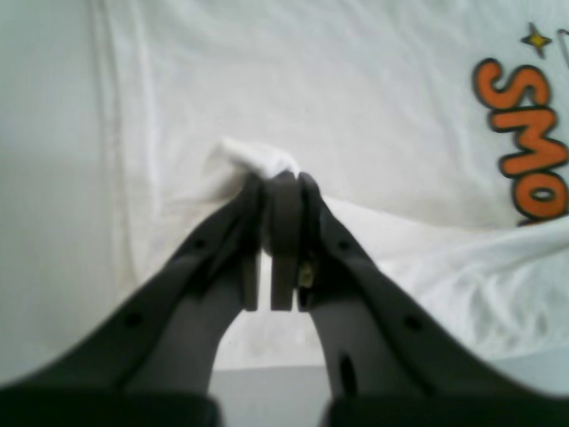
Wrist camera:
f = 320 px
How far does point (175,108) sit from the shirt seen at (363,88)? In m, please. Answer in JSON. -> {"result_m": 0.120}
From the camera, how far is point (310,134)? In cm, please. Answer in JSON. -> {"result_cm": 20.3}
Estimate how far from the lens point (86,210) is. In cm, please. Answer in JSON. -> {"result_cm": 17.7}
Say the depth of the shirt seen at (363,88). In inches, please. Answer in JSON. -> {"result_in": 8.3}
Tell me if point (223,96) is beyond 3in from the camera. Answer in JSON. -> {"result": true}
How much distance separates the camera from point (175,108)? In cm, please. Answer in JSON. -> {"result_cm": 19.3}
